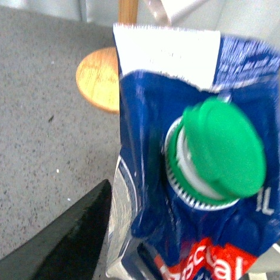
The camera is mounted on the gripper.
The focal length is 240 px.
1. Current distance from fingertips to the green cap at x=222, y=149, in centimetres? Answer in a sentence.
The gap from the gripper tips to the green cap at x=222, y=149 is around 5cm.
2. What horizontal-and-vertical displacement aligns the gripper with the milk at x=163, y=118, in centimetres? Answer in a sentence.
Depth aside, aligning with the milk at x=163, y=118 needs a move of 1cm left and 4cm up.
